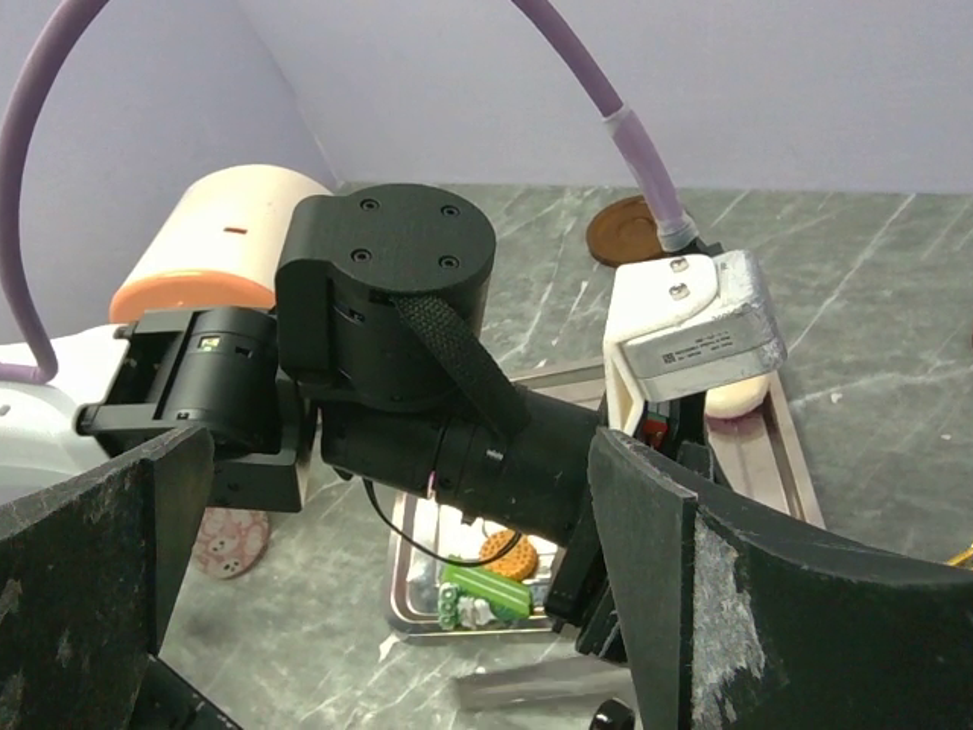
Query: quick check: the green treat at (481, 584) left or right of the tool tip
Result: right
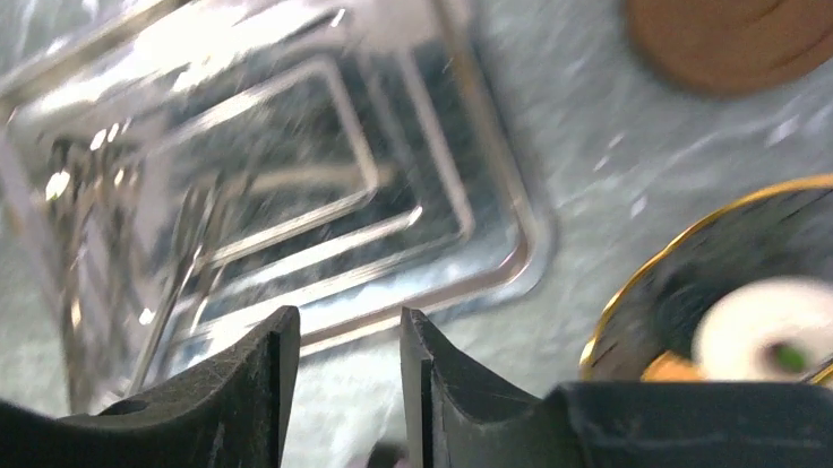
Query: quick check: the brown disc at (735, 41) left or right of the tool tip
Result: right
